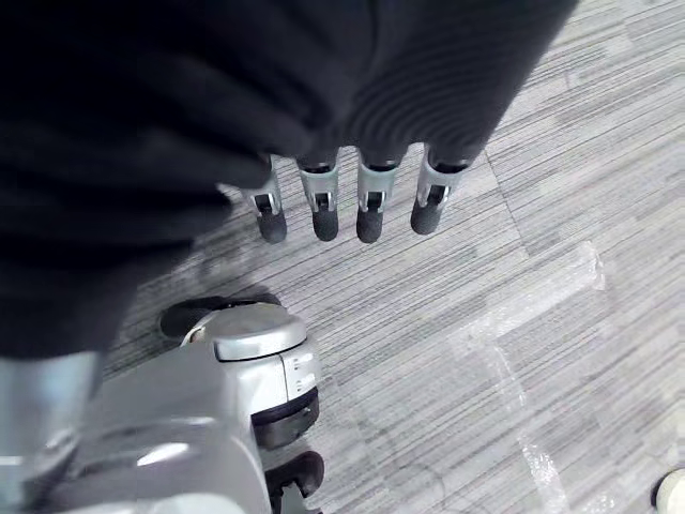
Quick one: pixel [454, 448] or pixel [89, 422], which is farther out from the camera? pixel [454, 448]
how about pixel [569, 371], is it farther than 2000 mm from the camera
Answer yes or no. no
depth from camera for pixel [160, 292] 534 mm
